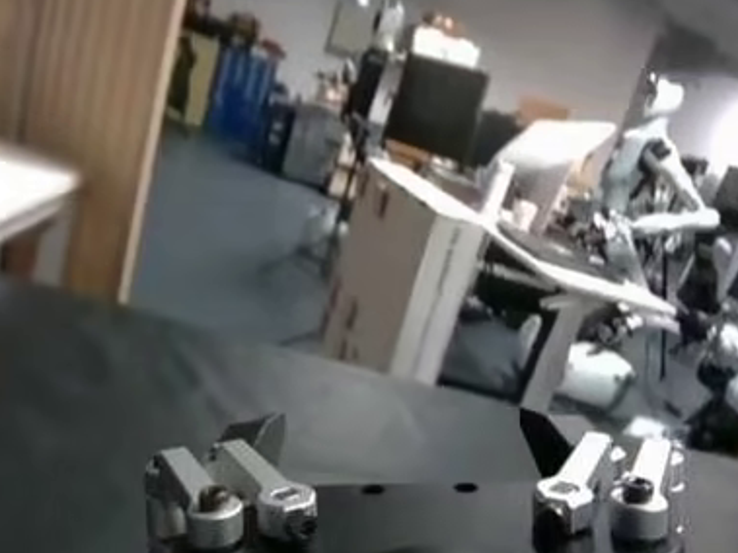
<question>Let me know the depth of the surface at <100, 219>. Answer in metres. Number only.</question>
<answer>1.172</answer>
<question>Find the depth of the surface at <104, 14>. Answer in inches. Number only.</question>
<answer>45.6</answer>
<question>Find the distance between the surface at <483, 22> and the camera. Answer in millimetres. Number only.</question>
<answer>5537</answer>
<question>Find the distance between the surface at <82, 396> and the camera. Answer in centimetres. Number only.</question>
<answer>47.4</answer>
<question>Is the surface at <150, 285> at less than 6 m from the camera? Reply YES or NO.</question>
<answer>YES.</answer>
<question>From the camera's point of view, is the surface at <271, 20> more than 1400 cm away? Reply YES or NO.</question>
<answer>NO.</answer>
